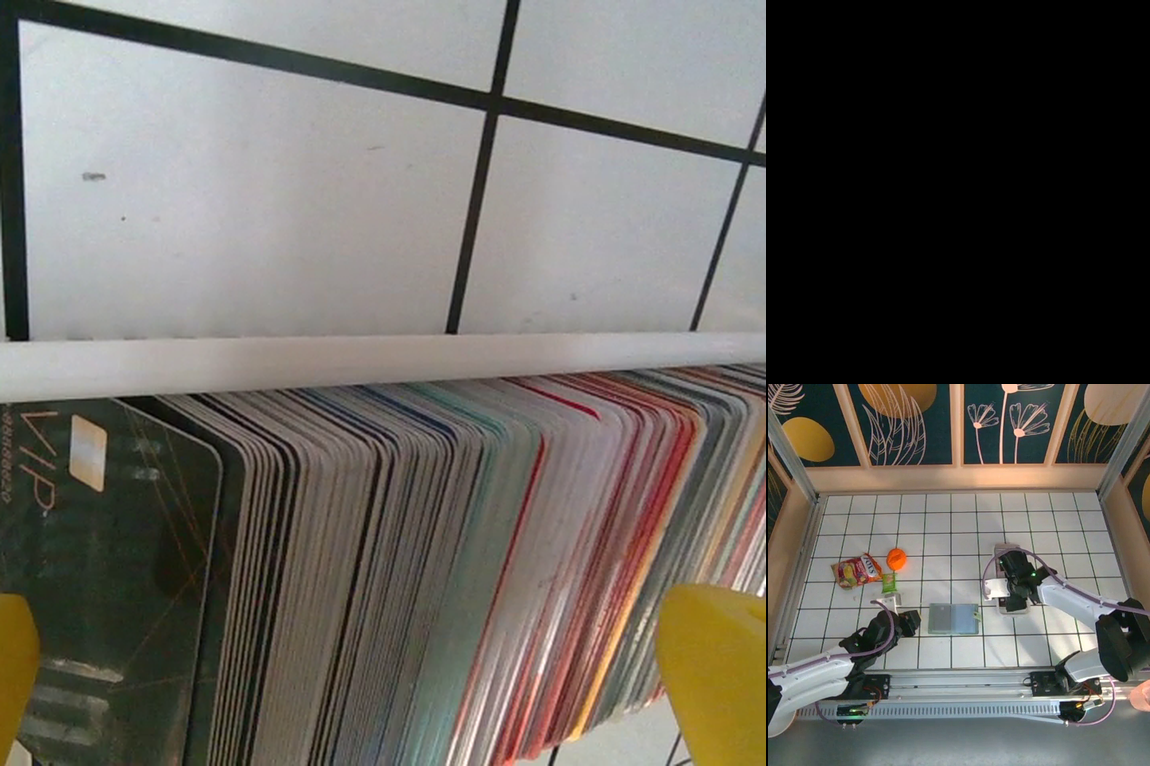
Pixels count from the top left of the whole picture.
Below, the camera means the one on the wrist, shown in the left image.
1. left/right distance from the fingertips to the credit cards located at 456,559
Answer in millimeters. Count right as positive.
+19
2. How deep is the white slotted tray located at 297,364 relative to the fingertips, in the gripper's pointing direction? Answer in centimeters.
2.0
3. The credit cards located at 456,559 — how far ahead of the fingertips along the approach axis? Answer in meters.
0.013
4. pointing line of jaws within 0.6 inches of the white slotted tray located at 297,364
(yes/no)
no
